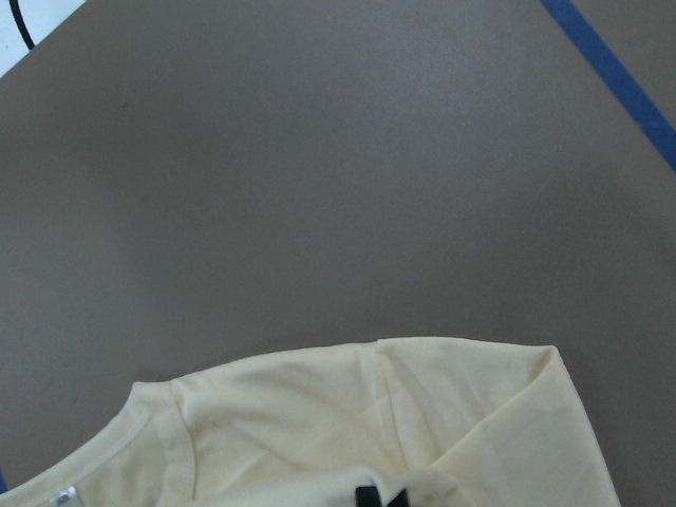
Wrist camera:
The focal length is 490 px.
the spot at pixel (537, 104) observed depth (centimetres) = 22.2
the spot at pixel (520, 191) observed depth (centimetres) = 22.1
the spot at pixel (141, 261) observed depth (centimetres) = 27.8
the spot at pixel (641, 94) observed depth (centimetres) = 21.0
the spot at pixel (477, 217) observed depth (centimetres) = 22.5
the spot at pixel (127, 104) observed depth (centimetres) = 29.1
